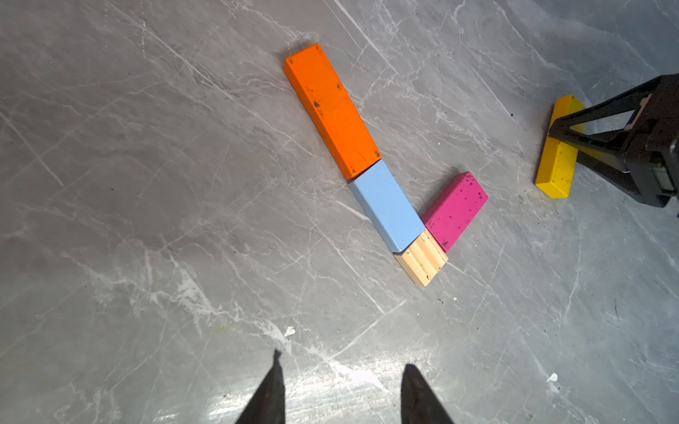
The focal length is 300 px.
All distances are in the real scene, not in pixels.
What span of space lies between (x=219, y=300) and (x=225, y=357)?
0.034 meters

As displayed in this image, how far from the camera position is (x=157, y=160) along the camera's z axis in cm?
18.9

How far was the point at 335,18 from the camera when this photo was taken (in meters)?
0.233

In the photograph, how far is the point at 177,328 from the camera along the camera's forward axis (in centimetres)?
18.4

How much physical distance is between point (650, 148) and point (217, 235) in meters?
0.289

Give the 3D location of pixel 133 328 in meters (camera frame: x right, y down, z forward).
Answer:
(-0.121, 0.064, 0.177)

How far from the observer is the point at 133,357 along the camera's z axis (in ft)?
0.578

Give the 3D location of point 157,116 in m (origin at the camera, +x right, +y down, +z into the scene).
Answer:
(-0.115, -0.056, 0.191)

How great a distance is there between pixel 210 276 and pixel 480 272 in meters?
0.213

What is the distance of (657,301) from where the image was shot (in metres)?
0.318

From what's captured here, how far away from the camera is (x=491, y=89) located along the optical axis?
273 mm

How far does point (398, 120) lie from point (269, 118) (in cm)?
10.2

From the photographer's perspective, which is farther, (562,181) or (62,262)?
(562,181)

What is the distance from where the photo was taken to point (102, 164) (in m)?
0.180

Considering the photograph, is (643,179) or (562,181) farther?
(562,181)

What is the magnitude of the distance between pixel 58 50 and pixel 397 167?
0.743 ft

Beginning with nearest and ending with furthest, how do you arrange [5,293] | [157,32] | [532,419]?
[5,293]
[157,32]
[532,419]

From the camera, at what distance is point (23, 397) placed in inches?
6.33

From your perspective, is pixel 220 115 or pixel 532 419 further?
pixel 532 419

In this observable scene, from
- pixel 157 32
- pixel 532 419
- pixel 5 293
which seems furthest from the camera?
pixel 532 419

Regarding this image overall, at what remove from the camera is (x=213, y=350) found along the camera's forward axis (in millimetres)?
188

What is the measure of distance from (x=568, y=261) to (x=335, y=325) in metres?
0.240

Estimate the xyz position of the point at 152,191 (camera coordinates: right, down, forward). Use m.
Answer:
(-0.115, -0.012, 0.186)
